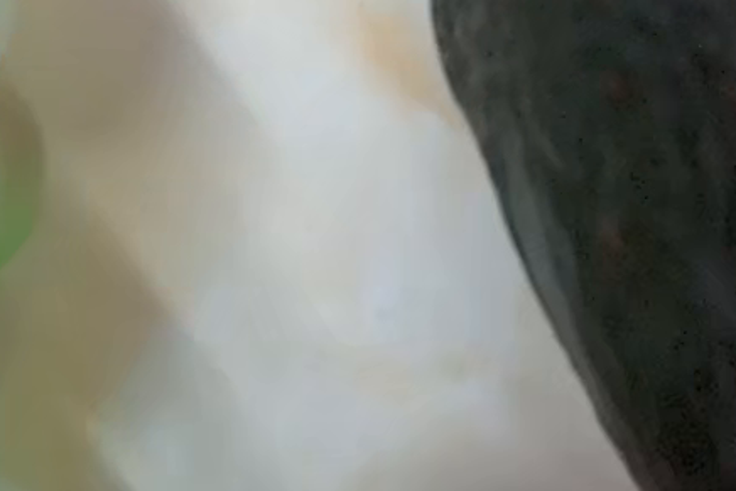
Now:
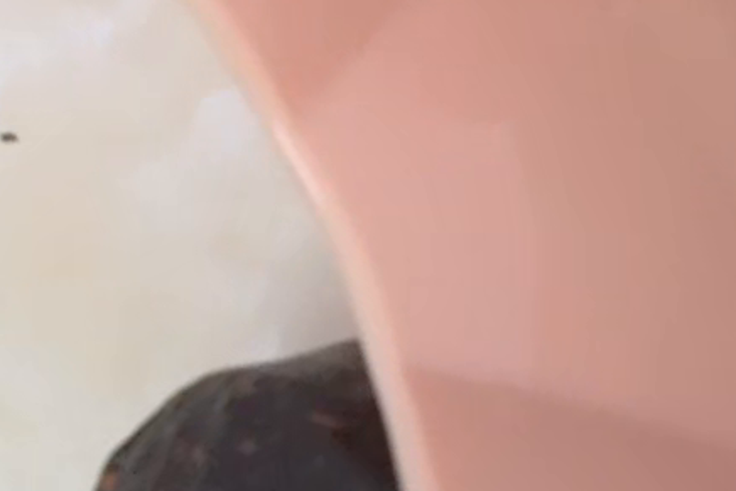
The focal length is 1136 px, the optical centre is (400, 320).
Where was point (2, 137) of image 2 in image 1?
out of view
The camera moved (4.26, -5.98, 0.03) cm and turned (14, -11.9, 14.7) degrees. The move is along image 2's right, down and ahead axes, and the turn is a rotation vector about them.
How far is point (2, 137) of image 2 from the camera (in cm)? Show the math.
In image 1: out of view, so can't triangulate
Estimated depth ~ 13.9 cm
